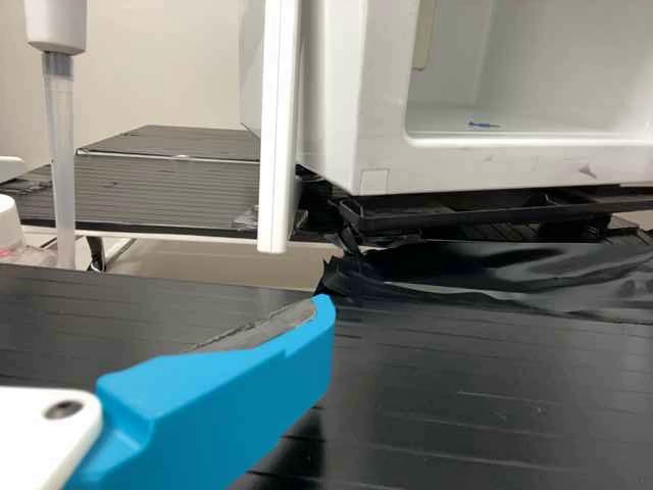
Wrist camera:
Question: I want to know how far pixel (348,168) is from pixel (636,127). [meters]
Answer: Straight line: 0.270 m.

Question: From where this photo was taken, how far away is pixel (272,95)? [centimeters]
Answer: Maybe 27.2 cm.

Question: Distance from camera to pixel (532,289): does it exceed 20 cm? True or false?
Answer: True

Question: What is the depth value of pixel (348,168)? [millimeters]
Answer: Its depth is about 268 mm.

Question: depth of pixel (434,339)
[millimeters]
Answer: It's about 226 mm away.

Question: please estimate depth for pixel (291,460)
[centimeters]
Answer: I'd say 15.5 cm.

